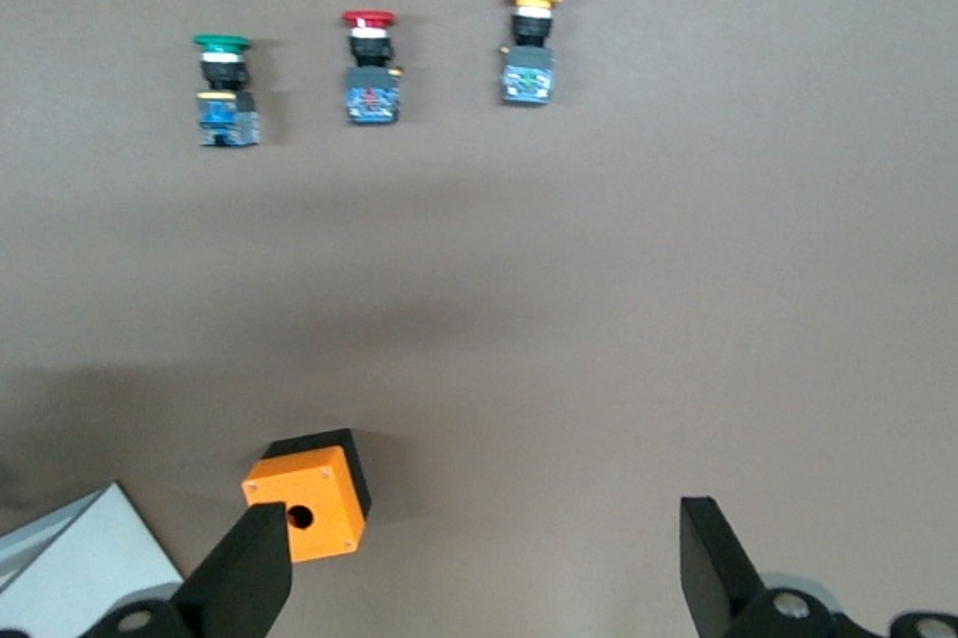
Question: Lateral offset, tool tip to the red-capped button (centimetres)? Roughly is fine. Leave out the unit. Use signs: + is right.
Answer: -10

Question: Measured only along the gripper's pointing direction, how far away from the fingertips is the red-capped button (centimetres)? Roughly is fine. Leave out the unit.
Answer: 32

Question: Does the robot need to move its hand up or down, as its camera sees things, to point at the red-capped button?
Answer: up

